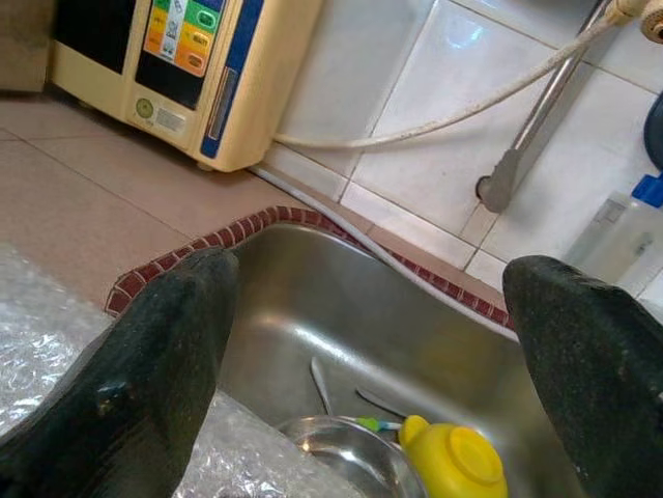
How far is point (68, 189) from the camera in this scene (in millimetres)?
322

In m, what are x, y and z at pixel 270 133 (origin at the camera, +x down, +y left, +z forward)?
(-0.134, 0.074, 0.507)

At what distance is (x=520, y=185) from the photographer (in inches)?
20.17

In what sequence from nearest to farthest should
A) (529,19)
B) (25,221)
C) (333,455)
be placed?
(25,221), (333,455), (529,19)

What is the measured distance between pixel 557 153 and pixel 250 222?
37.2 cm

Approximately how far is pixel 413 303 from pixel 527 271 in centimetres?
40.4

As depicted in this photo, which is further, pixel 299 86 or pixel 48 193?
pixel 299 86

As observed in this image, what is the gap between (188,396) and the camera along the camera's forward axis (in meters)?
0.07

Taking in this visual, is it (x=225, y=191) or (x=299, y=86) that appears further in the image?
(x=299, y=86)

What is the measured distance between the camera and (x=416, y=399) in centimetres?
50.7

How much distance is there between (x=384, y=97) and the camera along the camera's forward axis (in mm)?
524

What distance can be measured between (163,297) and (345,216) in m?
0.48

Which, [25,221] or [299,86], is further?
[299,86]

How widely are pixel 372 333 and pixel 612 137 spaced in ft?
1.19

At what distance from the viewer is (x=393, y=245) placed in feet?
1.74

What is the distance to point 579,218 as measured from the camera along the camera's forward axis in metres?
0.51

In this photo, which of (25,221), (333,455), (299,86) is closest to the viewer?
(25,221)

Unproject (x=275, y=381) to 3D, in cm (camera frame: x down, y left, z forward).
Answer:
(15.2, 6.2, 45.4)

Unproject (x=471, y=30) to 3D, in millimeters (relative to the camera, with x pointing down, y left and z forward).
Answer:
(-249, -166, 484)

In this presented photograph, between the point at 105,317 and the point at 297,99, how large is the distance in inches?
17.52

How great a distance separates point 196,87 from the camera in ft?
1.31

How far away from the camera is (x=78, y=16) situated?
407 millimetres

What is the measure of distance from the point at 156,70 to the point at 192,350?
1.341 ft
